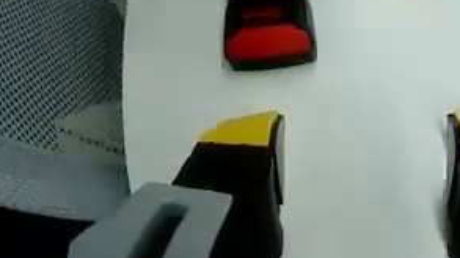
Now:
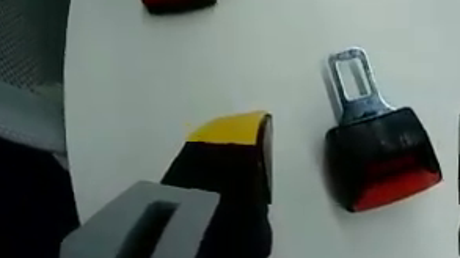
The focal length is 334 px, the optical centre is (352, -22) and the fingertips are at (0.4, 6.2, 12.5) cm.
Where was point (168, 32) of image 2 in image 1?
[263, 93]
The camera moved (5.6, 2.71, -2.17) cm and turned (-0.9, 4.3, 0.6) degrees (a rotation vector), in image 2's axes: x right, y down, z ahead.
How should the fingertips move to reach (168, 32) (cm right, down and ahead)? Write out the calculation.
Match in image 1: (263, 93)
Lens distortion: too large to triangulate
Depth by eye ≈ 19.6 cm
Right of the camera ≈ -12.2 cm
Down from the camera ≈ 3.6 cm
From the fingertips = (right, down, depth) - fingertips = (-12.2, 3.6, 19.6) - (0.4, 6.2, 12.5) = (-12.6, -2.6, 7.1) cm
Between the fingers? no
